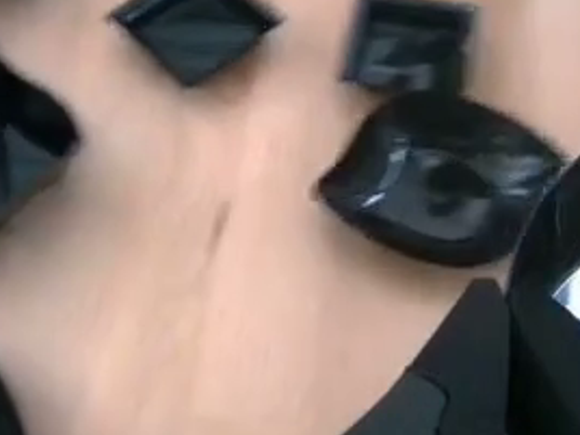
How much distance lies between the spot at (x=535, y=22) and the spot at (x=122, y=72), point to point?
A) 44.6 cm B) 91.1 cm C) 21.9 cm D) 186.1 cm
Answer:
C) 21.9 cm
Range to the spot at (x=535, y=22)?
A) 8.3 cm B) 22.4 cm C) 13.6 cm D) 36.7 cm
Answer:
D) 36.7 cm
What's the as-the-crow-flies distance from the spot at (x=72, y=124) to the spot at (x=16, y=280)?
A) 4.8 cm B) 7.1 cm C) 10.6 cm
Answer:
B) 7.1 cm
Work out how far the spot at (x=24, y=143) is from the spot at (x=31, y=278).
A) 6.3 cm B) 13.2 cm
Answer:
A) 6.3 cm
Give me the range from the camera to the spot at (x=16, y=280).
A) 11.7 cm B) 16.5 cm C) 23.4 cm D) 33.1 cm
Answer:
D) 33.1 cm
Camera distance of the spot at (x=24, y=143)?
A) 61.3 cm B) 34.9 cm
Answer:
B) 34.9 cm
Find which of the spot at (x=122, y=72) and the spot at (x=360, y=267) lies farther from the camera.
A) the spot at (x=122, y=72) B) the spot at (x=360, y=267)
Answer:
A) the spot at (x=122, y=72)
